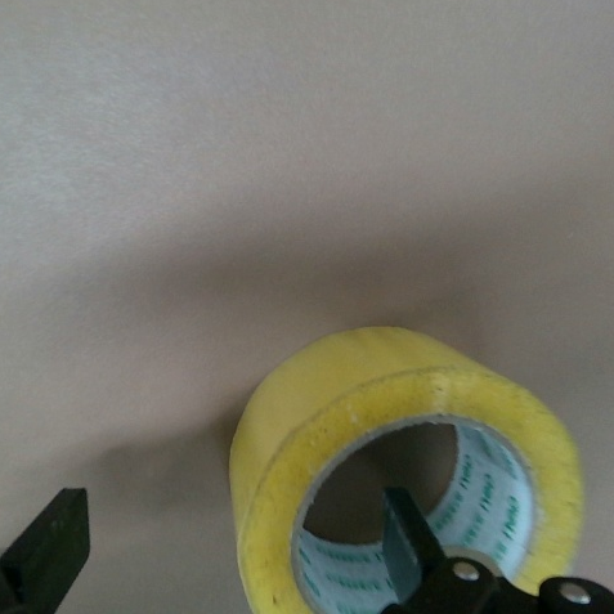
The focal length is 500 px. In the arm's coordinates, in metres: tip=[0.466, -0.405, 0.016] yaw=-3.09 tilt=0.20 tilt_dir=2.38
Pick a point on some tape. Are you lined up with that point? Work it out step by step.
Tape: pixel (359, 385)
Where the gripper would land: (236, 499)
Gap right in the picture ≈ 0.032 m
Gap up in the picture ≈ 0.047 m
Picture right, in the arm's axes = (cos(yaw), sin(yaw)) = (cos(-3.09), sin(-3.09)) = (-0.999, -0.052)
Picture up, in the arm's axes = (-sin(yaw), cos(yaw)) = (0.052, -0.999)
Move = gap right × picture right + gap up × picture up = 0.032 × (-0.999, -0.052) + 0.047 × (0.052, -0.999) = (-0.030, -0.049) m
Goal = tip + move = (0.466, -0.405) + (-0.030, -0.049) = (0.436, -0.454) m
Distance to move = √((-0.030)² + (-0.049)²) = 0.057 m
Lined up (within 0.02 m)? 0.057 ≥ 0.02, so no
